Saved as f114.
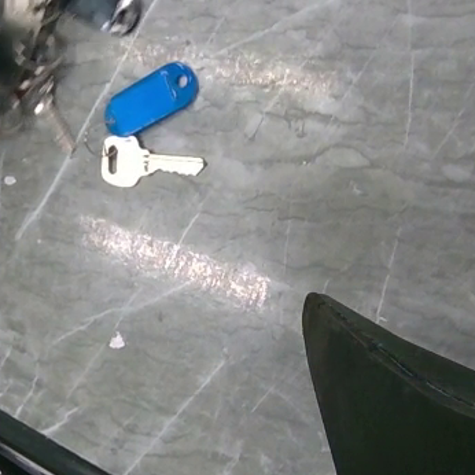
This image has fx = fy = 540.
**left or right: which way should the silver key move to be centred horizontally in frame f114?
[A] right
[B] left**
A

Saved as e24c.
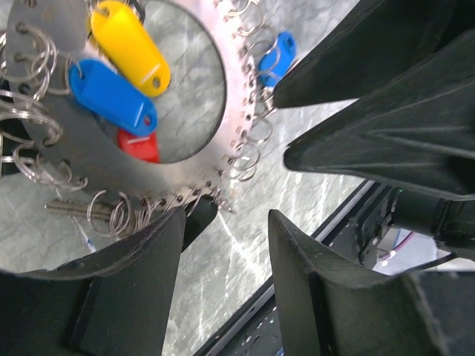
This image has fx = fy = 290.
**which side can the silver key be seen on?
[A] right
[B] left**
B

